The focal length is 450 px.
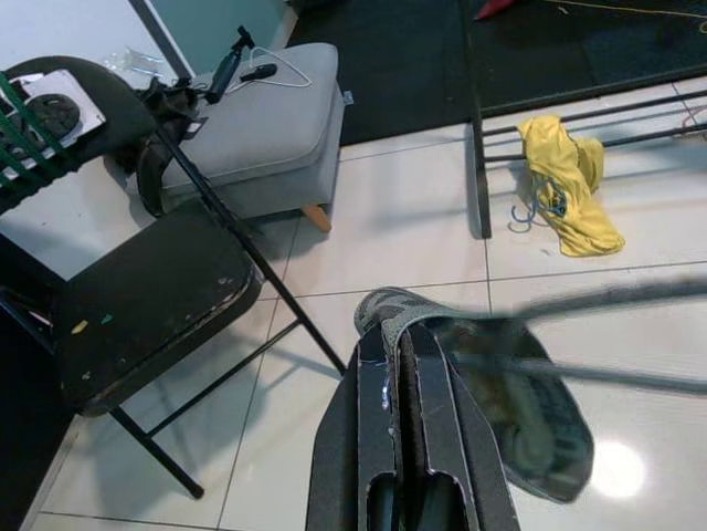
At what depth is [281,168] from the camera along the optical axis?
0.940 m

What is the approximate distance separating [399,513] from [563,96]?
4.322 ft

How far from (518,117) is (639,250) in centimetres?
49.1

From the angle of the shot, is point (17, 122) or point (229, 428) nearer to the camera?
point (17, 122)

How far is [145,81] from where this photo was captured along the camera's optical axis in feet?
3.395

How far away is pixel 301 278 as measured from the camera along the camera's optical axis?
1.083 m

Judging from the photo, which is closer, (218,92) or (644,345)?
(644,345)

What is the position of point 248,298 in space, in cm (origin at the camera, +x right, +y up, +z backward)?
(-17.2, -5.1, -69.7)

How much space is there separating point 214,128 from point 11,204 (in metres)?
0.439

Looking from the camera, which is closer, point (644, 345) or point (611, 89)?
point (644, 345)

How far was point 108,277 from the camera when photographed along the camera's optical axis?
79.1cm

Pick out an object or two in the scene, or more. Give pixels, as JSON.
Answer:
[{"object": "cloth", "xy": [520, 409]}]

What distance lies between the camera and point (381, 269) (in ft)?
3.371

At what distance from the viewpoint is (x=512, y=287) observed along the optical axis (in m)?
0.911

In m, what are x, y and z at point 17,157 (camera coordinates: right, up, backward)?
(-0.524, 0.166, -0.681)

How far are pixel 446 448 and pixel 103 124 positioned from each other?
83.2 cm

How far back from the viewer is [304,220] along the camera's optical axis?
1187 mm

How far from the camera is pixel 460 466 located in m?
0.062
